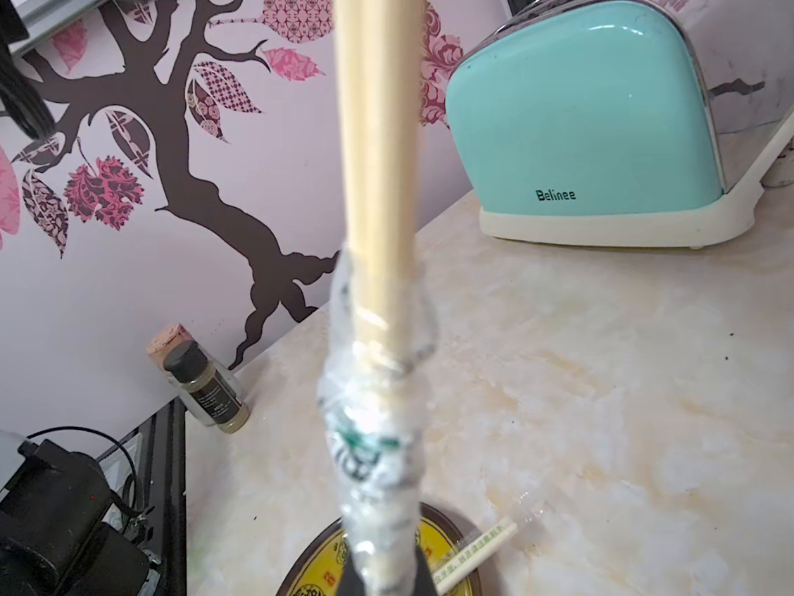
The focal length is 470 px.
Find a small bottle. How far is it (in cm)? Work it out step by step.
Pixel: (204, 382)
Edge pixels: (179, 345), (235, 431)
Size in the image = √((235 - 179)² + (431 - 345)²) = 103 px
Physical size ≈ 11.2 cm
Depth = focal length · physical size / size in the image = 470 · 11.2 / 103 = 51.1 cm
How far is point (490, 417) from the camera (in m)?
0.368
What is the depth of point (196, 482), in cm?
50.8
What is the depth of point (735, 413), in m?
0.276
